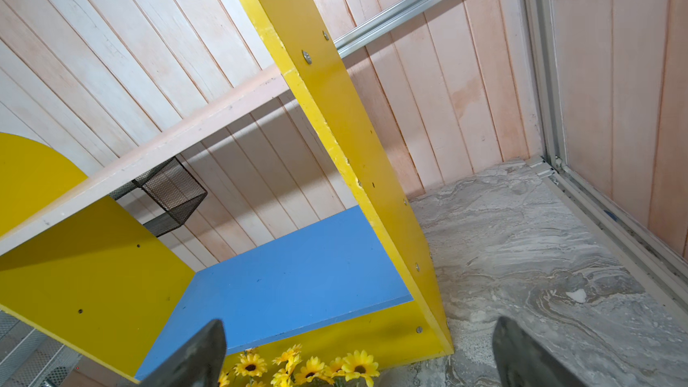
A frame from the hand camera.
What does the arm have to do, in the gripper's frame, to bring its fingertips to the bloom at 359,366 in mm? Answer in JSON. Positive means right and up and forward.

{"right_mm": -4, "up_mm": -205, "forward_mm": 112}

